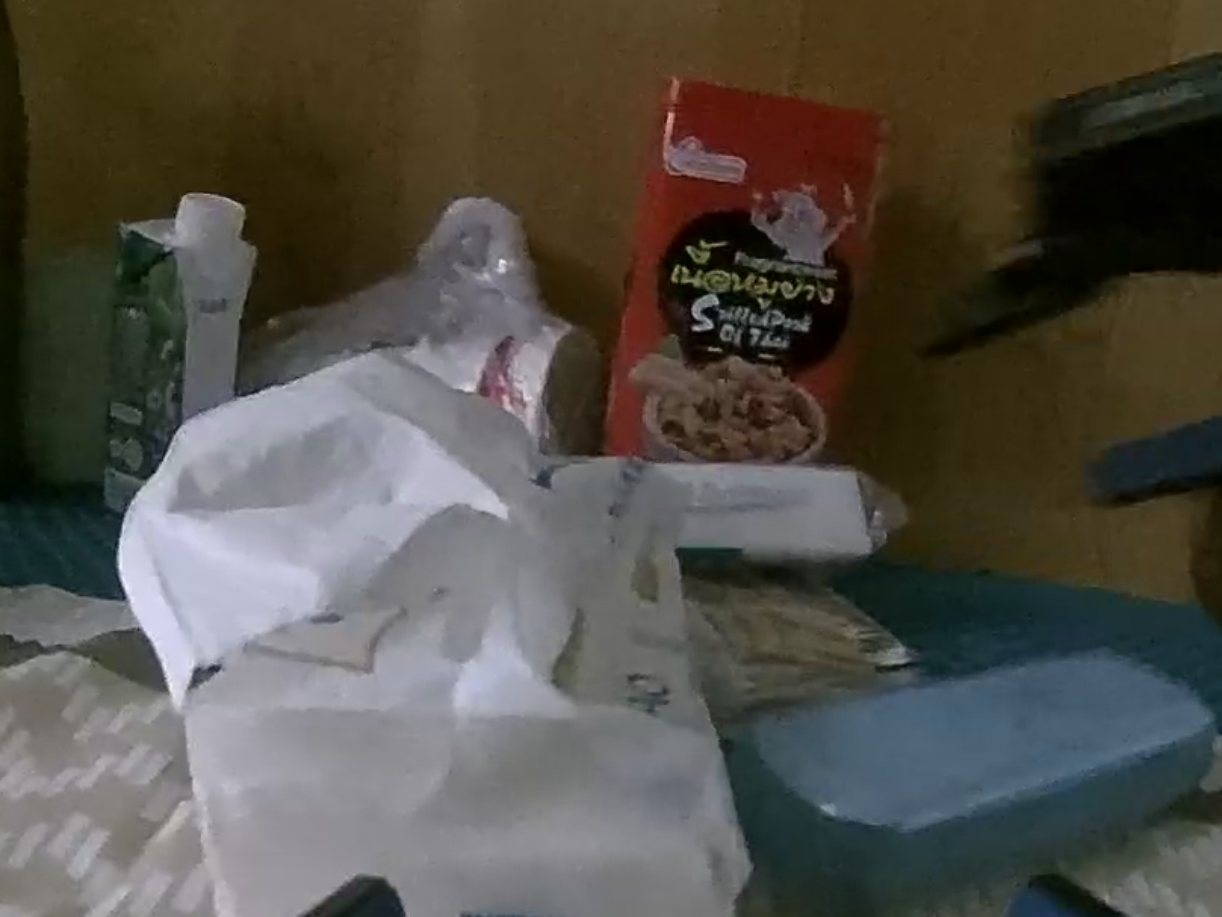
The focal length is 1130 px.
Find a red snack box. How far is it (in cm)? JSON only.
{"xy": [741, 273], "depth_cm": 38.6}
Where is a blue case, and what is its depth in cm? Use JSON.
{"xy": [968, 772], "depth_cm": 23.1}
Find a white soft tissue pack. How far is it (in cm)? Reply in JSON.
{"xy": [454, 787], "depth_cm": 16.0}
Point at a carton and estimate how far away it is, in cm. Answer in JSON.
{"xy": [174, 348], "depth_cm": 37.7}
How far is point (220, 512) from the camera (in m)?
0.171
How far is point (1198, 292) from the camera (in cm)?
49.6
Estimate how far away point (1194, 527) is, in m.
0.534
